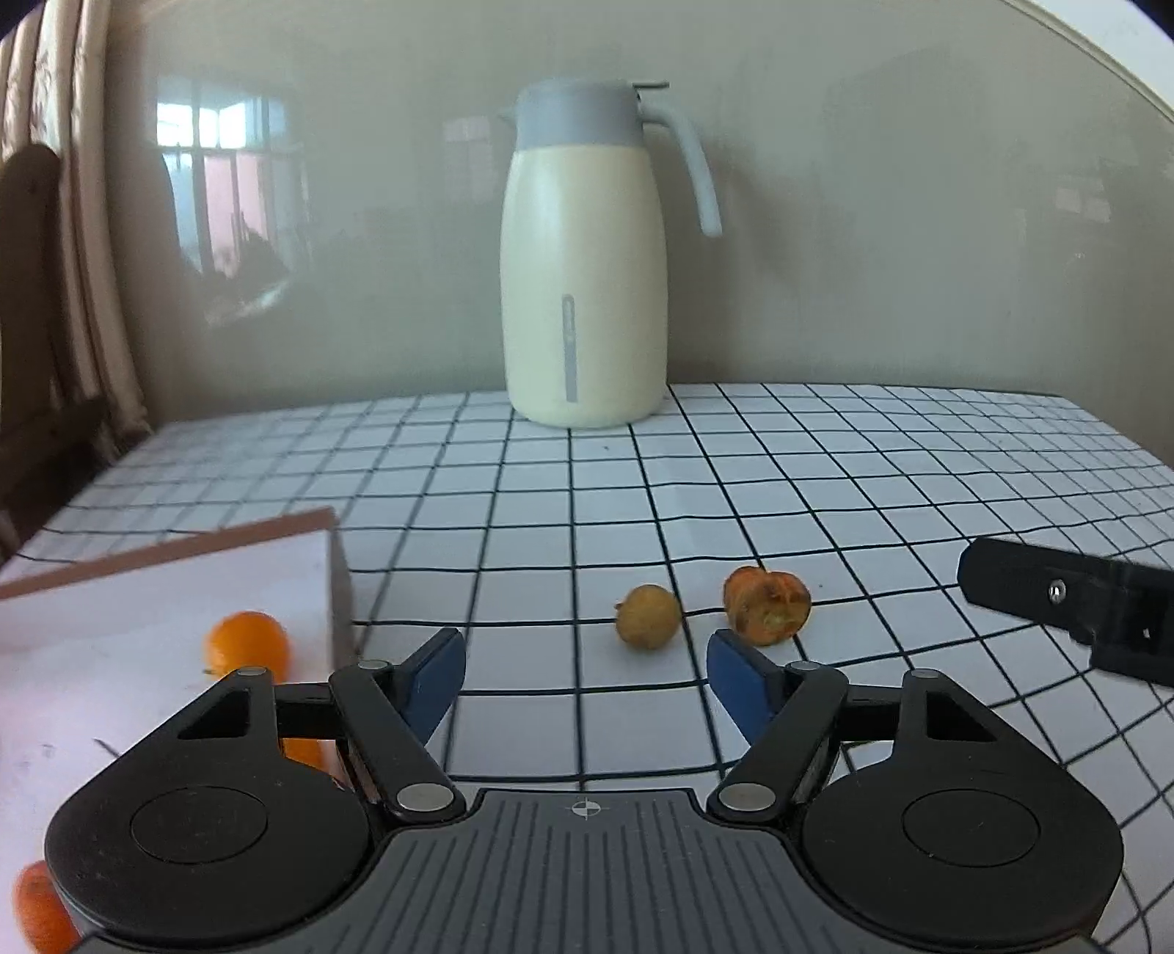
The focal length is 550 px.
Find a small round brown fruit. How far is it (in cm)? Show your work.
Location: (650, 610)
Edges: (624, 641), (671, 594)
Size in pixels = √((671 - 624)² + (641 - 594)²) = 66 px
Actual size ≈ 2.7 cm
Distance = focal length × actual size / size in pixels = 550 × 2.7 / 66 = 22.5 cm
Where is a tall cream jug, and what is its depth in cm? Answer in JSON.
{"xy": [585, 269], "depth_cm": 36.3}
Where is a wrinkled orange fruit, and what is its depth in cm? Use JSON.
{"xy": [250, 637], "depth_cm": 18.4}
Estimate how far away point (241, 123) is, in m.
0.382
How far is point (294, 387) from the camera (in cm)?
53.2
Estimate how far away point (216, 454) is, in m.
0.417
